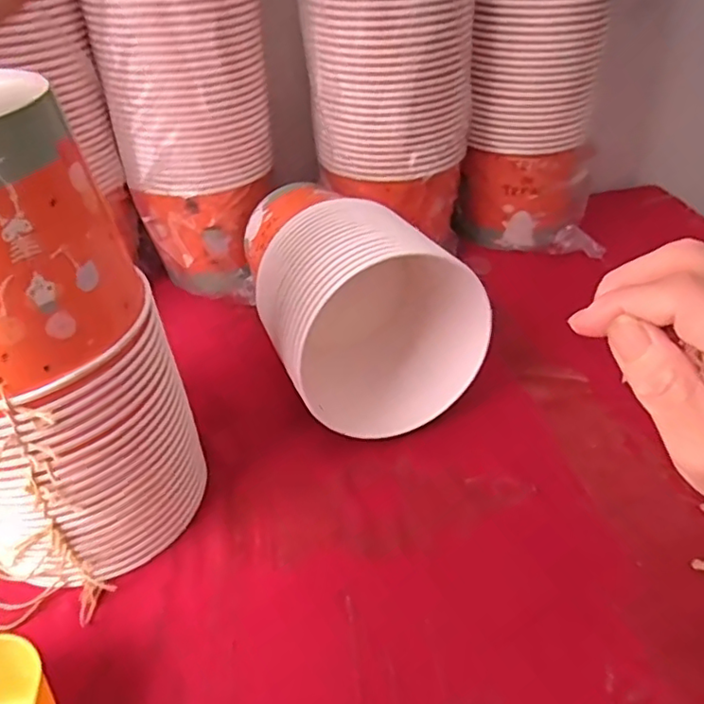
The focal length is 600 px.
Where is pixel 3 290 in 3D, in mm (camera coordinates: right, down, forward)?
(-174, -31, 301)

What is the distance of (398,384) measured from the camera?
558 mm

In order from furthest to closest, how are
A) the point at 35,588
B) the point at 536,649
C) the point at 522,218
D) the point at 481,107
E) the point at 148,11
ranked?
the point at 522,218 > the point at 481,107 > the point at 148,11 > the point at 35,588 > the point at 536,649

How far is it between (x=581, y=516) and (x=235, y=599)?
26.3 cm

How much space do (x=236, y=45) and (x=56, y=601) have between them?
19.85 inches

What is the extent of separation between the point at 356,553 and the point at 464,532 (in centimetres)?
8.2

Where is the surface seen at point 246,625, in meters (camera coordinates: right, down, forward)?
(-0.070, 0.183, 0.402)

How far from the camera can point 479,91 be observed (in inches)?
26.34

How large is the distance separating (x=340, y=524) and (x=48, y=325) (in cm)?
25.0

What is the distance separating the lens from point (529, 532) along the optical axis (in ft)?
1.46

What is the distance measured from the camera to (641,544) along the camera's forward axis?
0.43 metres

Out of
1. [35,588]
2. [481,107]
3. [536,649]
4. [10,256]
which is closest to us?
[10,256]

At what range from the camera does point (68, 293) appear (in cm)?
32.6

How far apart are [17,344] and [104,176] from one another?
379mm

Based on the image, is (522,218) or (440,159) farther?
(522,218)

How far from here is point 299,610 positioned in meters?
0.41

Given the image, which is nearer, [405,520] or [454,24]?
[405,520]

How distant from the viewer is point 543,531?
0.45 metres

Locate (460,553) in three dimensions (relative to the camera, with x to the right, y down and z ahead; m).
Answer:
(0.078, 0.146, 0.436)

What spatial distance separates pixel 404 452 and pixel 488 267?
0.32 m

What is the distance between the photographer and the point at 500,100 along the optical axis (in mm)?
670

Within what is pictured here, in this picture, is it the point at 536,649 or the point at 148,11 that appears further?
the point at 148,11

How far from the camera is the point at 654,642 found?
14.93 inches
